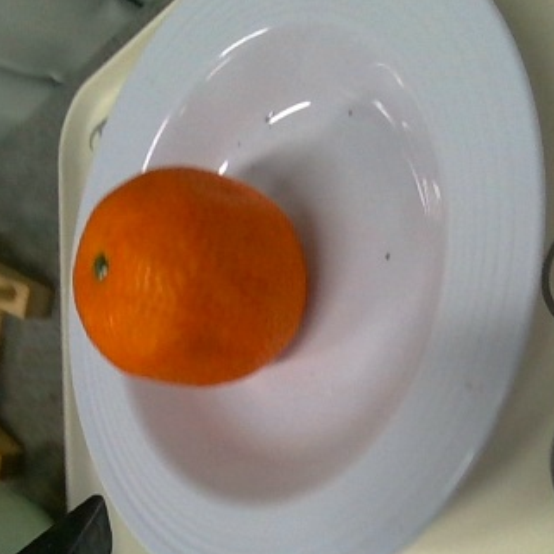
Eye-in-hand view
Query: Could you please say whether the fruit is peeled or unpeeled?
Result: Unpeeled
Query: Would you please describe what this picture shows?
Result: A whole orange citrus fruit sits on a white plate with a ridged rim, which rests on a cream-coloured surface.
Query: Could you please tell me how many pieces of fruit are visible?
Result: One
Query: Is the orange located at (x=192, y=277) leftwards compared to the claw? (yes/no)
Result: Yes
